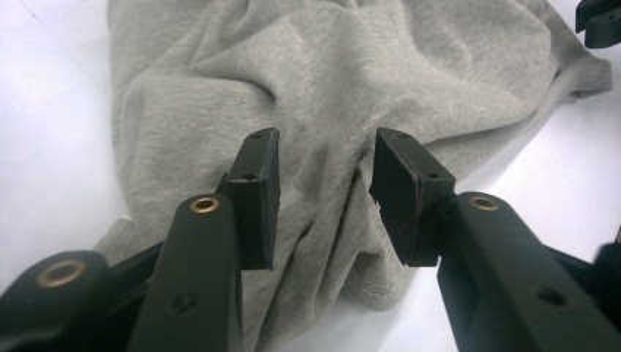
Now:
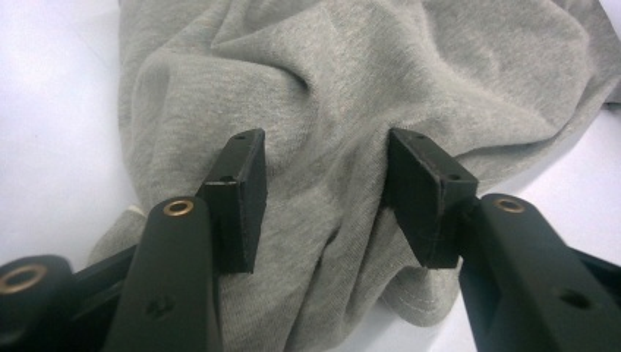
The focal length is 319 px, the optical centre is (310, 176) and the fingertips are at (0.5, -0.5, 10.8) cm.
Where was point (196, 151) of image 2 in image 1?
[173, 162]
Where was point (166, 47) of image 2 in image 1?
[151, 69]
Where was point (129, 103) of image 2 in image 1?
[119, 123]
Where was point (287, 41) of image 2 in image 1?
[253, 56]
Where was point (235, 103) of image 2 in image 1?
[207, 117]
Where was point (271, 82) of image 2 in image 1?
[240, 96]
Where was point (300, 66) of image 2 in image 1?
[265, 78]
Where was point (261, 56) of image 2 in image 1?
[231, 72]
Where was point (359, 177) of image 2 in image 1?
[327, 177]
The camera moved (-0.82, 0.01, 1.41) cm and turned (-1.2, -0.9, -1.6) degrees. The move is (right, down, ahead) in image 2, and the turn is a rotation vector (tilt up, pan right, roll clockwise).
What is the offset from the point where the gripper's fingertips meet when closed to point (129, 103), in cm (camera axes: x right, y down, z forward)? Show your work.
In image 1: (119, 123)
Lens distortion: small
With the camera's turn undone = (119, 123) rotated by (1.2, 0.9, 1.6) degrees = (127, 111)
Shift in y = 111 - 103 = 8 px, too small to triangulate
Depth by eye: about 14.1 cm
Right of the camera = (x - centre x) * depth / focal length = (129 - 310) * 14.1 / 319 = -8.0 cm
Down from the camera = (y - centre y) * depth / focal length = (103 - 176) * 14.1 / 319 = -3.2 cm
From the fingertips = (right, down, depth) - fingertips = (-8.0, -3.2, 14.1) - (0.5, -0.5, 10.8) = (-8.5, -2.7, 3.3) cm
Would the fingertips close on that exact spot? no
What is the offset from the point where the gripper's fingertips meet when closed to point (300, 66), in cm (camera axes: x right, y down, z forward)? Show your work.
In image 1: (265, 78)
Lens distortion: small, but the parallax is too slight for a reliable depth
Depth by eye: about 12.7 cm
Right of the camera = (x - centre x) * depth / focal length = (300 - 310) * 12.7 / 319 = -0.4 cm
Down from the camera = (y - centre y) * depth / focal length = (66 - 176) * 12.7 / 319 = -4.4 cm
From the fingertips = (right, down, depth) - fingertips = (-0.4, -4.4, 12.7) - (0.5, -0.5, 10.8) = (-0.9, -3.9, 1.9) cm
Would the fingertips close on that exact spot? no
